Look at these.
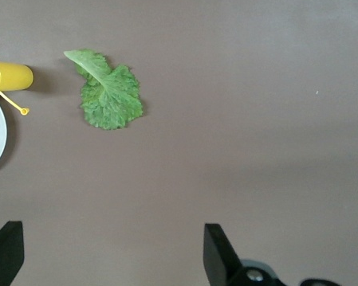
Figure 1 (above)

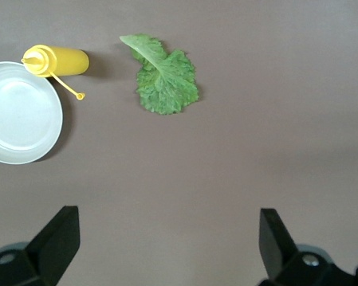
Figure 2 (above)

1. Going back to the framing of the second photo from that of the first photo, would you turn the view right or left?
left
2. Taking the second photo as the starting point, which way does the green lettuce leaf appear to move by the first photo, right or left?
left
